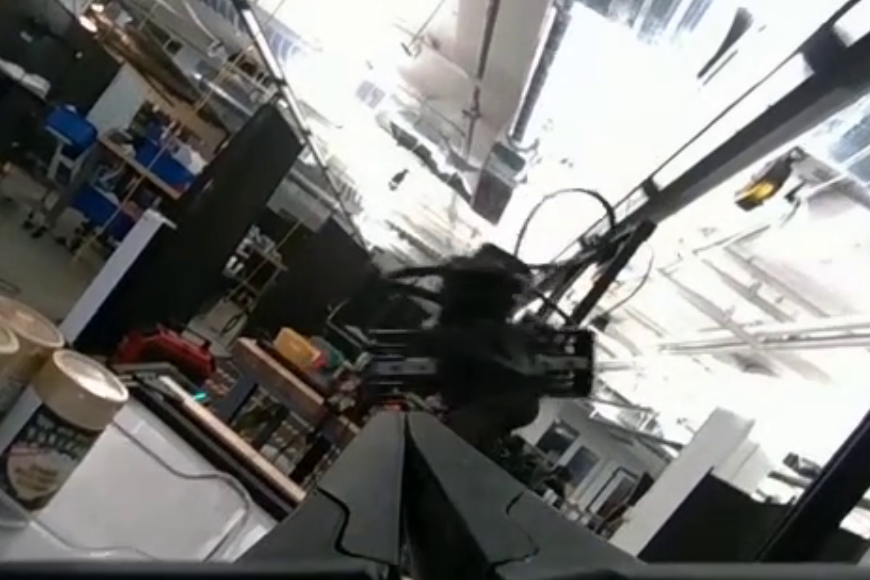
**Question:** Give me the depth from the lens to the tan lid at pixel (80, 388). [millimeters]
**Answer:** Approximately 401 mm.

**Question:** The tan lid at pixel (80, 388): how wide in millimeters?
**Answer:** 54 mm or so.

